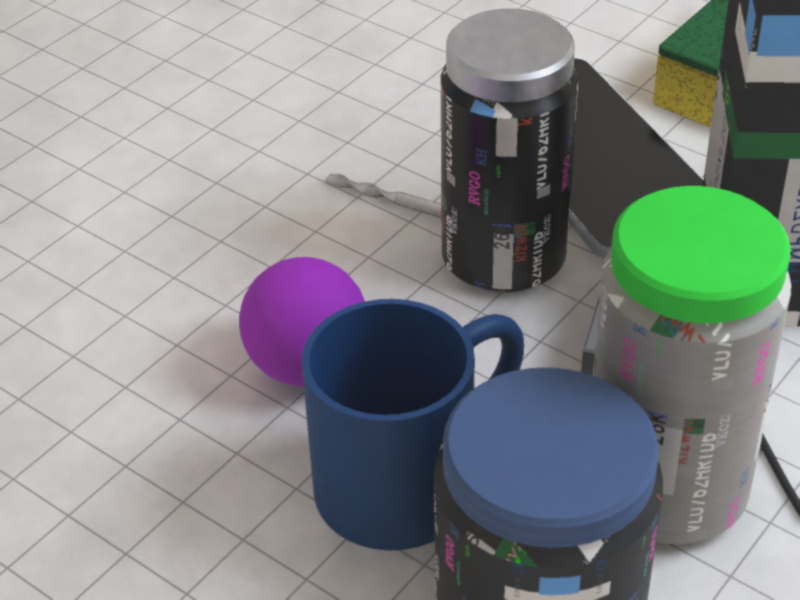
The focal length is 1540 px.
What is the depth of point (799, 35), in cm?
62.2
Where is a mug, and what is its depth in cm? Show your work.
Position in the image: (389, 377)
Edges: (382, 549), (420, 303)
Size in pixels = √((420 - 382)² + (549 - 303)²) = 249 px
Real size ≈ 10.3 cm
Distance from the camera = focal length × real size / size in pixels = 1540 × 10.3 / 249 = 63.7 cm
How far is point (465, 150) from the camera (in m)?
0.697
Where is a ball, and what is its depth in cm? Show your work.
Position in the image: (291, 312)
Edges: (256, 365), (329, 262)
Size in pixels = √((329 - 256)² + (365 - 262)²) = 126 px
Real size ≈ 5.6 cm
Distance from the camera = focal length × real size / size in pixels = 1540 × 5.6 / 126 = 68.4 cm
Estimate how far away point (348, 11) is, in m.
0.945
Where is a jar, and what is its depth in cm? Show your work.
Position in the image: (507, 148)
Edges: (509, 8), (509, 291)
Size in pixels = 291 - 8 = 283 px
Real size ≈ 13.5 cm
Distance from the camera = focal length × real size / size in pixels = 1540 × 13.5 / 283 = 73.5 cm
